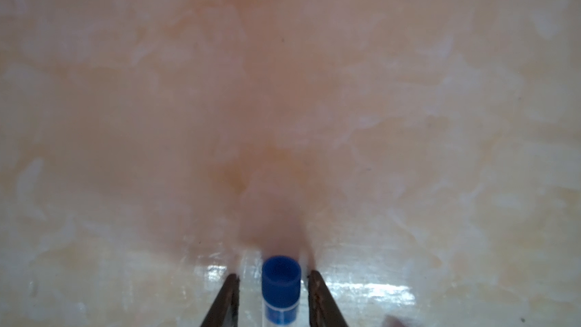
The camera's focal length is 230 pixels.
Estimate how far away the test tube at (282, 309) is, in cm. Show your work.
Real span ≈ 1.3 cm
Opposite edges: (262, 309), (297, 309)
Span in pixels = 297 - 262 = 35 px
Distance = focal length · real span / span in pixels = 230 · 1.3 / 35 = 8.5 cm
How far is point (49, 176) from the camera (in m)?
0.09
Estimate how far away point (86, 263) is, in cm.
10.2
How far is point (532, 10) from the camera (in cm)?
7.2
